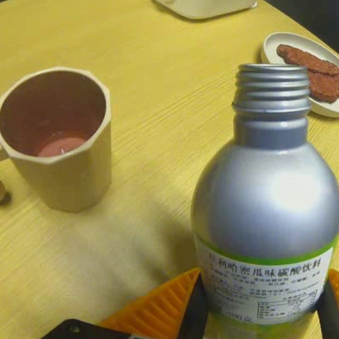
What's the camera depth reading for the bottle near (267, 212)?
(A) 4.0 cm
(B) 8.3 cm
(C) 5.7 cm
B

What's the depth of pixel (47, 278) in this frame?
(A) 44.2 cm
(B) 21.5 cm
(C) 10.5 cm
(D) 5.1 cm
B

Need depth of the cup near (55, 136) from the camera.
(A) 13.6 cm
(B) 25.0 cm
B

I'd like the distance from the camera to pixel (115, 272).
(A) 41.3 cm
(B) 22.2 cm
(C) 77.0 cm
B

